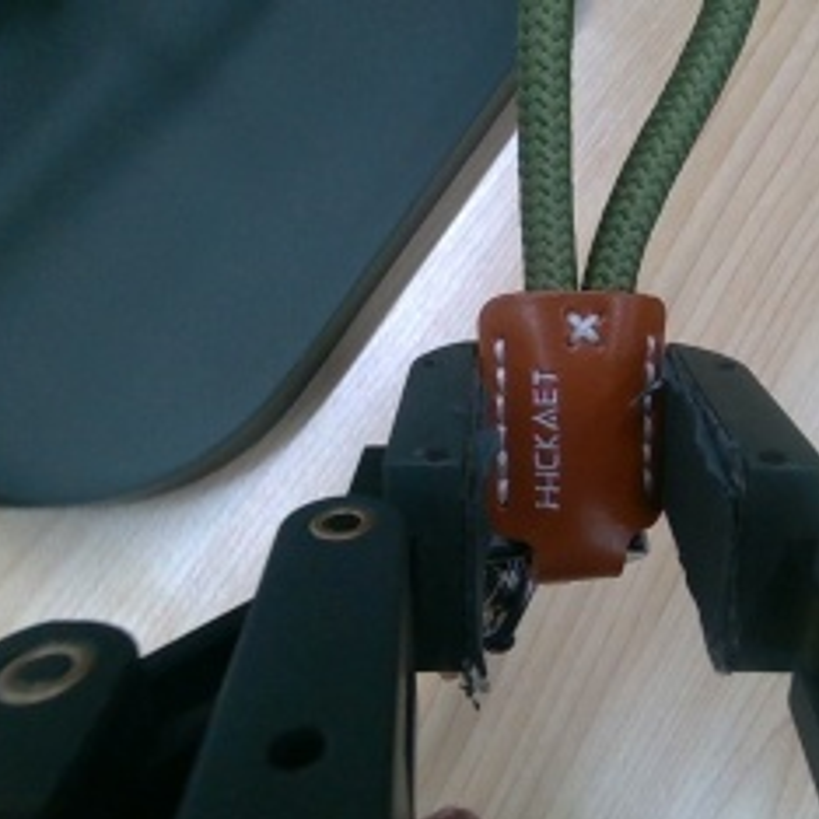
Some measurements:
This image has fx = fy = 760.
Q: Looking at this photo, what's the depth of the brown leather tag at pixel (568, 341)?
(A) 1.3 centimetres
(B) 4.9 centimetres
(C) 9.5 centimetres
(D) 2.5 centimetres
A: (C)
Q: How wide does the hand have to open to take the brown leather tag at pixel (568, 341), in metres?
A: 0.021 metres.
